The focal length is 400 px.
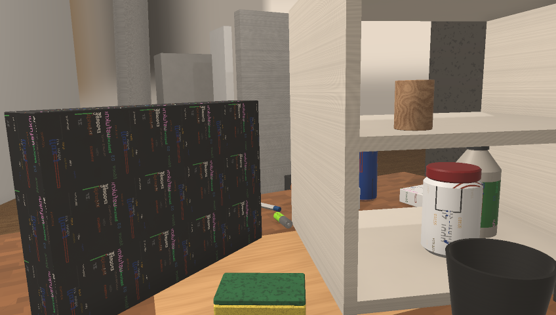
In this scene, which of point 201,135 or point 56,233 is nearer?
point 56,233

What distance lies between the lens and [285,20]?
2.622 meters

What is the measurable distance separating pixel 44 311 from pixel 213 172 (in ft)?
0.749

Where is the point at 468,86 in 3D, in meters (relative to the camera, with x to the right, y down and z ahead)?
(0.469, -0.175, 0.974)

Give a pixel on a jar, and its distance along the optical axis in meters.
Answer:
[450,205], 0.471 meters

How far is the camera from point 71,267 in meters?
0.358

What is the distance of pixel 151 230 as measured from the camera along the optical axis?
430mm

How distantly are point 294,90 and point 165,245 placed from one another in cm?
29.4

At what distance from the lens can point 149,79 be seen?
0.593 meters

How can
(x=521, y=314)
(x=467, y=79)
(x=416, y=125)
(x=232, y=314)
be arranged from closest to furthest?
1. (x=521, y=314)
2. (x=232, y=314)
3. (x=416, y=125)
4. (x=467, y=79)

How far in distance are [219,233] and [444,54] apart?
0.804 m

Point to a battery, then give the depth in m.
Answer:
[282, 220], 0.652 m

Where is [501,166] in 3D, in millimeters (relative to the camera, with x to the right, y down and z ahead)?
(364, 14, 643)

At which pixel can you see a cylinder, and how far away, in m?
(414,105), 0.403 m

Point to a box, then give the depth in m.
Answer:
(131, 198), 0.406 m

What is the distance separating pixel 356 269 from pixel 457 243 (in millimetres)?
96

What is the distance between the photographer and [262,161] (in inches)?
105.76

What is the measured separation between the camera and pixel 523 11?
58.0cm

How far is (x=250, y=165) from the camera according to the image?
56.7 cm

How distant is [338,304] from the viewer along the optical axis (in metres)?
0.409

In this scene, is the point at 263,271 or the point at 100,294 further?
the point at 263,271
